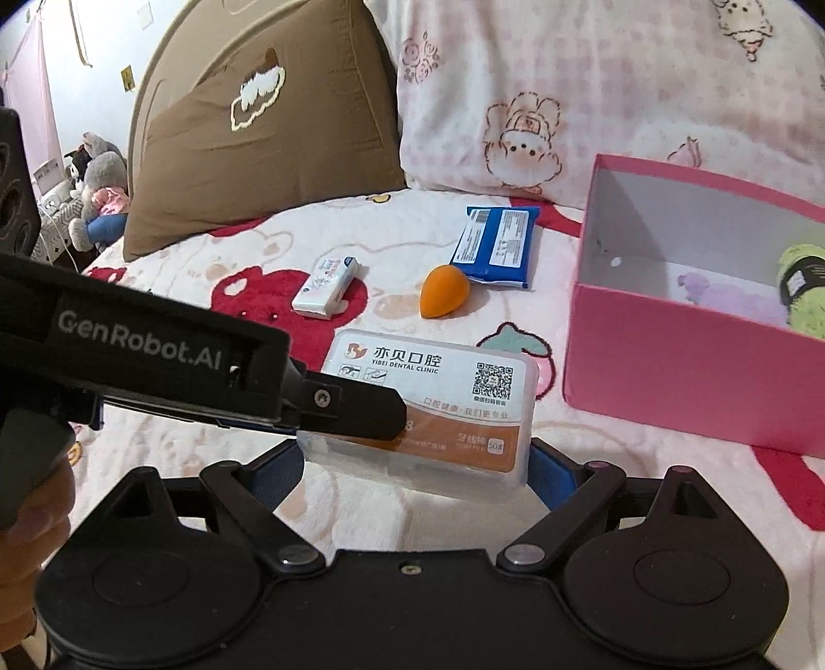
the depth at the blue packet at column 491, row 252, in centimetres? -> That's 35.5 cm.
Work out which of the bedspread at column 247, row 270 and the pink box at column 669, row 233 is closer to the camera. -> That's the pink box.
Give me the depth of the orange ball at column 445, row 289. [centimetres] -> Approximately 32.6 cm.
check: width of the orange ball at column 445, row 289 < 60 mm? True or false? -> True
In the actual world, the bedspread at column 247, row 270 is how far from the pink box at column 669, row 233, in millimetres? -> About 501 mm.
